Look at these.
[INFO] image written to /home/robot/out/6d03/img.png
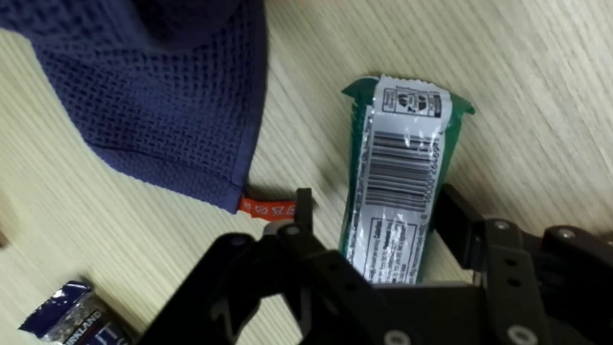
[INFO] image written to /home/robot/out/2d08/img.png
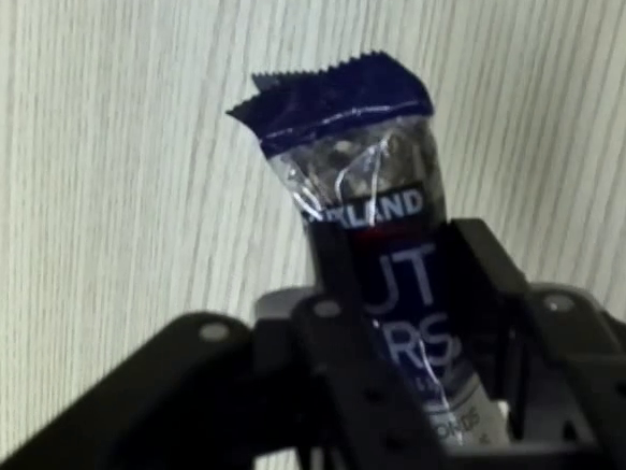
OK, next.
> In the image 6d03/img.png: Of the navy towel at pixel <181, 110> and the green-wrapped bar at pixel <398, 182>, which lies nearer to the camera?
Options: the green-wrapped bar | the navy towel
the green-wrapped bar
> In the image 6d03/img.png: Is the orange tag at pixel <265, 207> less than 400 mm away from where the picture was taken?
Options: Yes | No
Yes
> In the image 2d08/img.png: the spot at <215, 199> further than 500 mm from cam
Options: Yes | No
No
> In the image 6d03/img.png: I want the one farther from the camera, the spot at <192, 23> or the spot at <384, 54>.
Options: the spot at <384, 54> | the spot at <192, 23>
the spot at <384, 54>
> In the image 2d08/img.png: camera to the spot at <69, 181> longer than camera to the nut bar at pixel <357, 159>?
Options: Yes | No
Yes
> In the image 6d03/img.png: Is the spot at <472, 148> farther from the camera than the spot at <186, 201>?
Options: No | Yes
No
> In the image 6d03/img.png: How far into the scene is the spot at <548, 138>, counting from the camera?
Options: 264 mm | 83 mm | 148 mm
148 mm
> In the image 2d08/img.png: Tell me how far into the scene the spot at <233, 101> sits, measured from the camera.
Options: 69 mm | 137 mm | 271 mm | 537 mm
271 mm
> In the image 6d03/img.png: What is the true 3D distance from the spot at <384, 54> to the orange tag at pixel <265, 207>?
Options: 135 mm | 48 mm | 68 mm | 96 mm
96 mm
